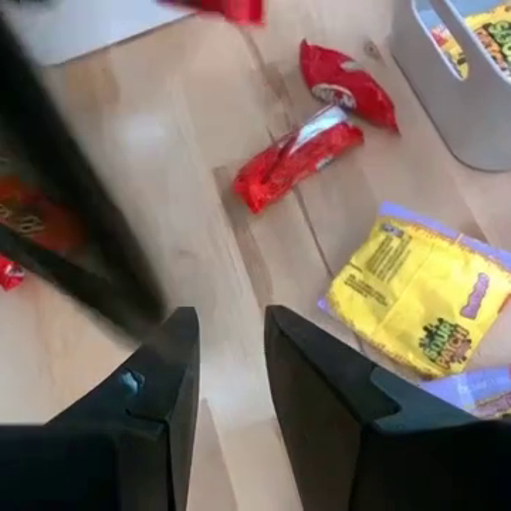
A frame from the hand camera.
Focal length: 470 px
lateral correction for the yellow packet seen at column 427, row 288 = right
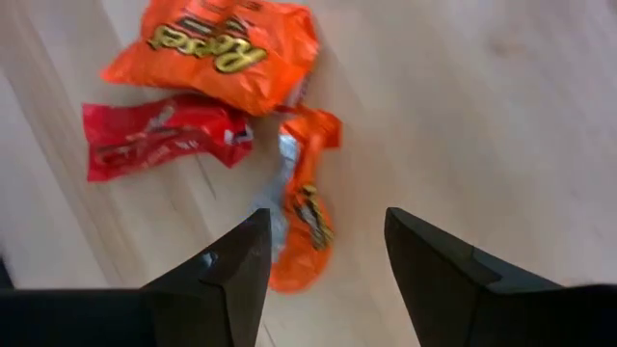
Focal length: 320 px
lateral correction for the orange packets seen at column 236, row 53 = left
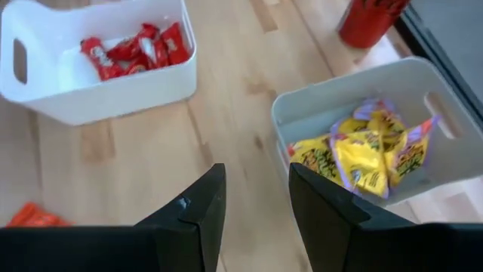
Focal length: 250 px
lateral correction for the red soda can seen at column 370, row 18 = right
